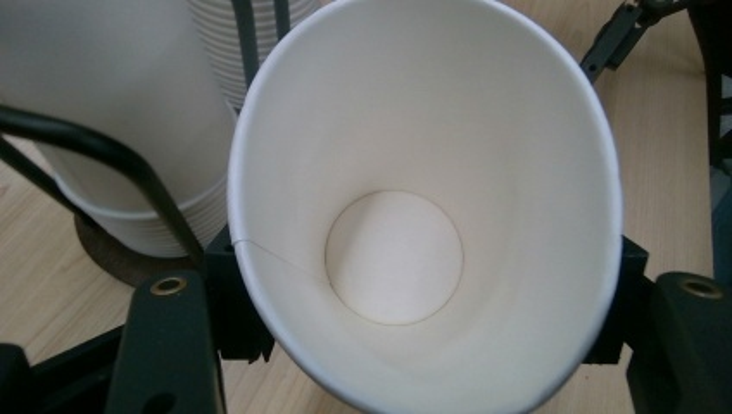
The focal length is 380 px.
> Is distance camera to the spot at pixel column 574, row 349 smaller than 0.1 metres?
yes
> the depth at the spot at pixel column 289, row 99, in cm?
7.8 centimetres
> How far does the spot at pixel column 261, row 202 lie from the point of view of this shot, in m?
0.076 metres
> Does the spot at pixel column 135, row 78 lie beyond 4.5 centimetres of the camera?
yes
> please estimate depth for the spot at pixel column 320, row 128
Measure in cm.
9.1 centimetres
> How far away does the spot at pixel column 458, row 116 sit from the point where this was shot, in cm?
9.5 centimetres
